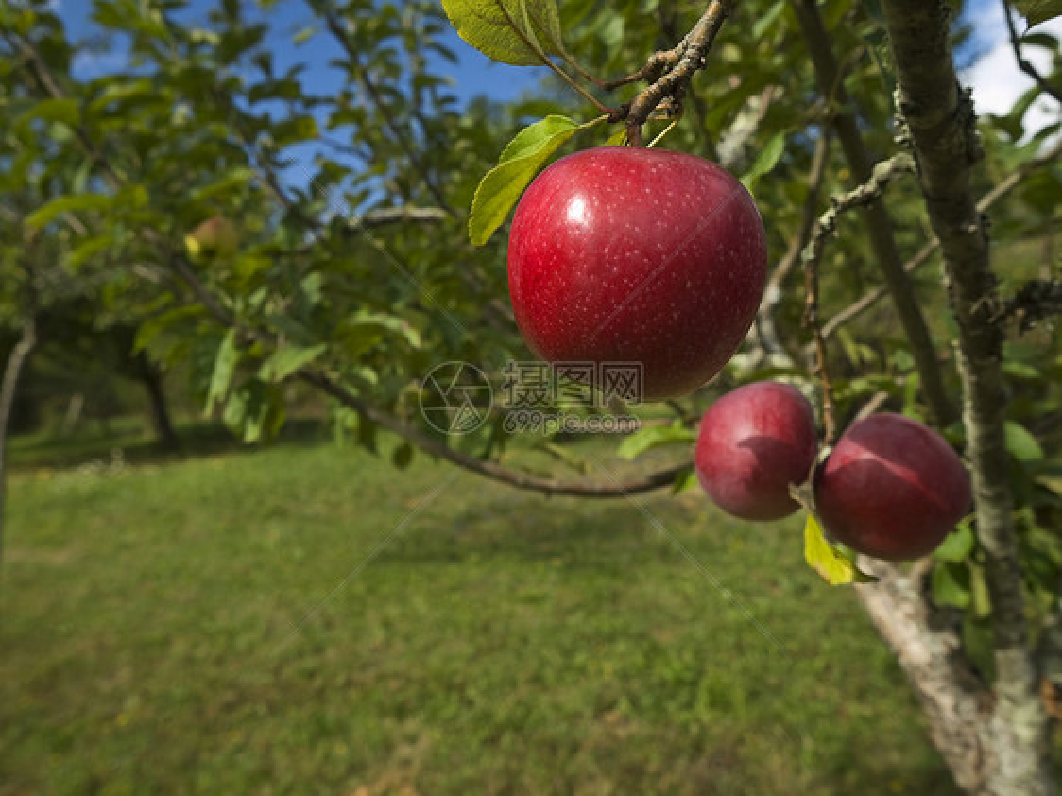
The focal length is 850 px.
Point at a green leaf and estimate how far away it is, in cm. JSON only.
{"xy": [516, 173], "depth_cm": 27.9}
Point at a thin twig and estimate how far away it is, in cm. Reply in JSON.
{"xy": [813, 259], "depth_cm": 36.8}
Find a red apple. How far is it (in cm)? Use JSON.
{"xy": [637, 265], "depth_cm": 26.5}
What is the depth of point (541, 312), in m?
0.279
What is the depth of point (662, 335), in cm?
26.8
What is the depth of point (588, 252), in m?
0.268
